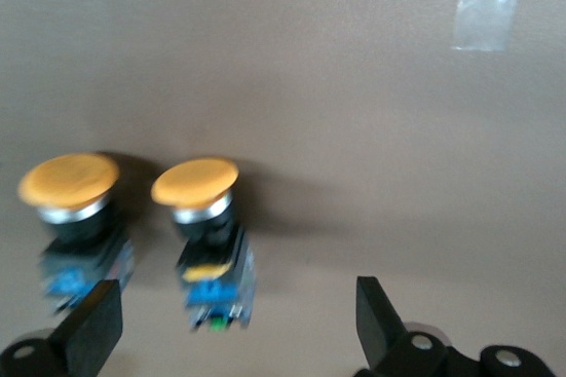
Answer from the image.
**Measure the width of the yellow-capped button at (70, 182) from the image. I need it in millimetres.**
41

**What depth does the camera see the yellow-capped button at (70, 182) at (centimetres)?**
17.9

